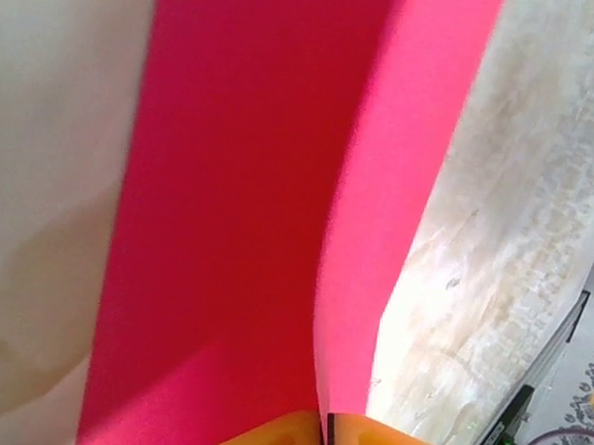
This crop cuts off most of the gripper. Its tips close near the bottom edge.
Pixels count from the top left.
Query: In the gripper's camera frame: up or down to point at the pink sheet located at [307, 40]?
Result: Up
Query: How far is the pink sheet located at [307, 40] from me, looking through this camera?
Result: 8.9 centimeters
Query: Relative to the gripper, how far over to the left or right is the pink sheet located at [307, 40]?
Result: Left 0.4 centimeters
